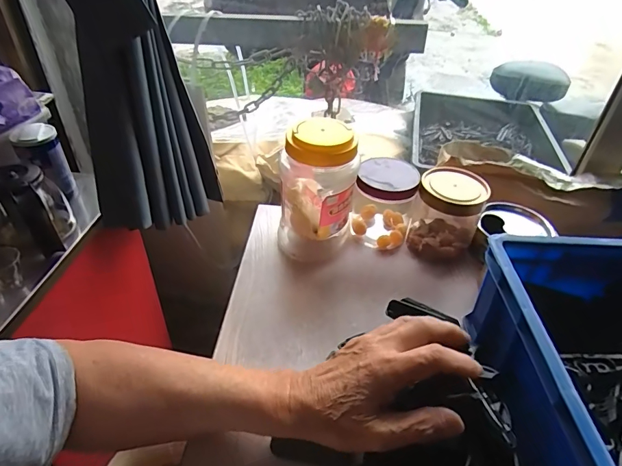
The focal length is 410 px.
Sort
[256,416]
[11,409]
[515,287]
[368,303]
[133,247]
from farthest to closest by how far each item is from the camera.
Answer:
[133,247] → [368,303] → [515,287] → [256,416] → [11,409]

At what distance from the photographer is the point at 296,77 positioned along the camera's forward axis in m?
2.365

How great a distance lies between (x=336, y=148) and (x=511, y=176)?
327 mm

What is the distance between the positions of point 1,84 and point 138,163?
207 millimetres

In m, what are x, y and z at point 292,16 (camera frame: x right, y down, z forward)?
(-0.038, -0.435, 0.833)

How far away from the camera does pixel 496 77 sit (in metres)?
1.646

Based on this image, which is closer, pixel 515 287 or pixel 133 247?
pixel 515 287

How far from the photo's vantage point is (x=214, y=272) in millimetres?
1221

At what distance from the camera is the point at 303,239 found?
567mm

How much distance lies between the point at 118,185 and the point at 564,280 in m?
0.656

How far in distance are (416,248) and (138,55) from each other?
0.471m

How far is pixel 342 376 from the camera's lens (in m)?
0.329

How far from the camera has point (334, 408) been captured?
1.040 ft

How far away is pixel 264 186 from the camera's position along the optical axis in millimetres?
1184

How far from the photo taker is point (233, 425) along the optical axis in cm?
33.8

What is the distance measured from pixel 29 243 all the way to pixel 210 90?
5.855 feet

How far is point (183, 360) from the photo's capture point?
0.362 meters

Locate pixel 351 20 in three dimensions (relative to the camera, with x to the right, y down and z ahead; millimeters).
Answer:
(81, -429, 834)

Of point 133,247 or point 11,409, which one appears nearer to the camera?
point 11,409

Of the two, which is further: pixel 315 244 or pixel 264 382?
pixel 315 244

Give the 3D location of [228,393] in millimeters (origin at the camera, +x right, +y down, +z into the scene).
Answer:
(-67, 130, 335)

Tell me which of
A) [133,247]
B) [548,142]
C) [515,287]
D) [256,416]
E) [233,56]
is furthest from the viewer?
[548,142]

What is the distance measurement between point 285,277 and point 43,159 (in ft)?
1.463
